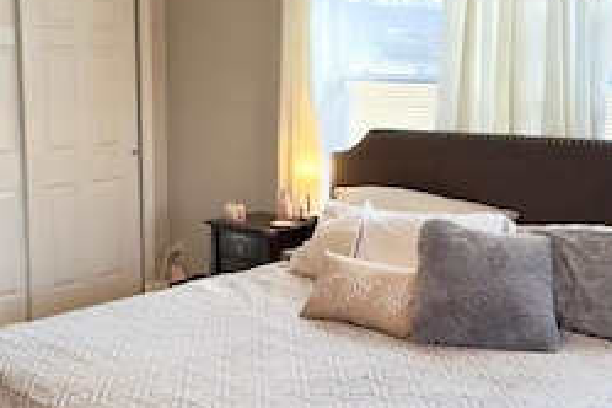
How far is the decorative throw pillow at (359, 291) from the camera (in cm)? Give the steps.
Opposite edges: (311, 286), (413, 310)
True span: about 35.0 cm
Span in the image = sqrt((413 - 311)^2 + (310 - 286)^2) = 105 px
Focal length: about 950 px
Distance = focal length * true span / span in the image = 950 * 35.0 / 105 = 316.7 cm
